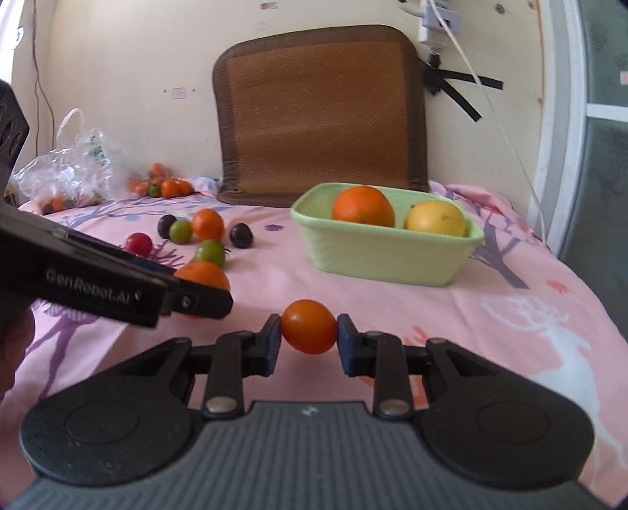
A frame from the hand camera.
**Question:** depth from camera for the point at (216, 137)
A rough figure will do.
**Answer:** The depth is 55 centimeters.

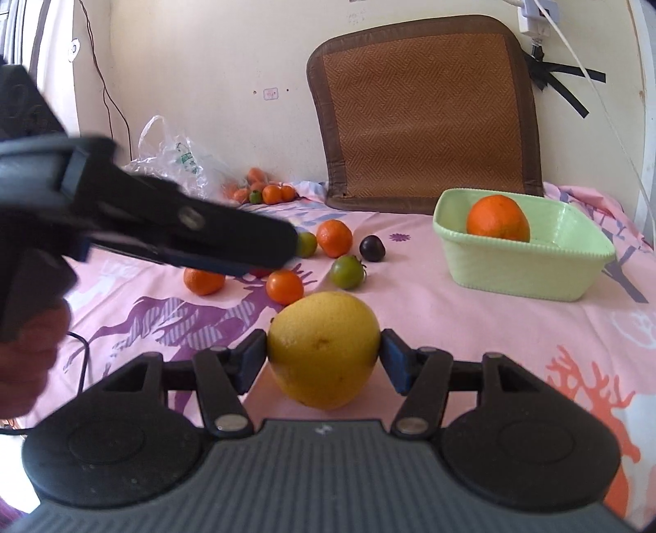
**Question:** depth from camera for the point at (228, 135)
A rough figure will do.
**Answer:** The depth is 63 centimeters.

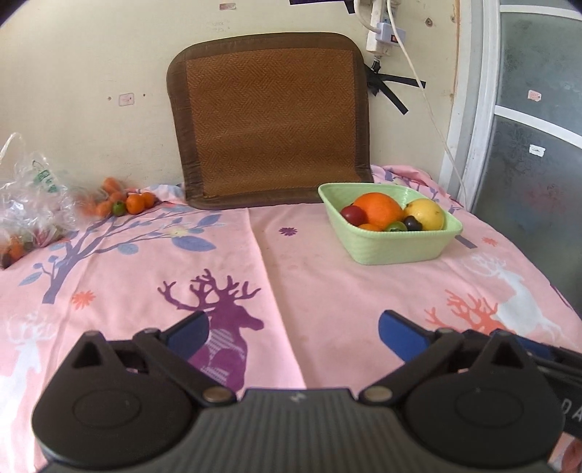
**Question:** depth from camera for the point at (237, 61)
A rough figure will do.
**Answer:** The depth is 40 centimeters.

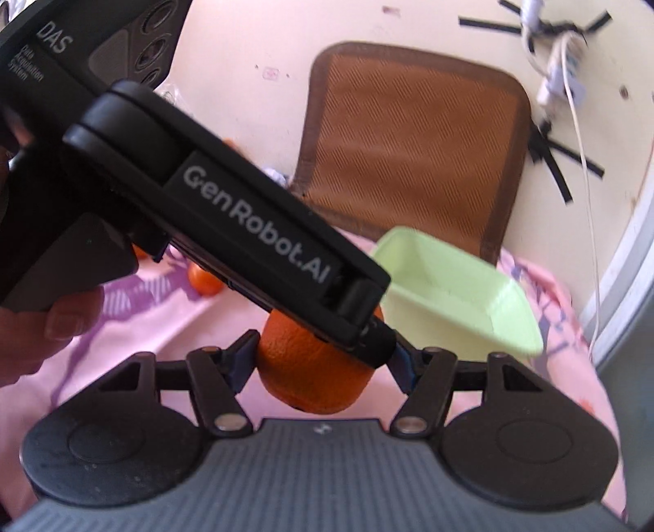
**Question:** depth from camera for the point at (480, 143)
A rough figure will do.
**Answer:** The depth is 48 centimeters.

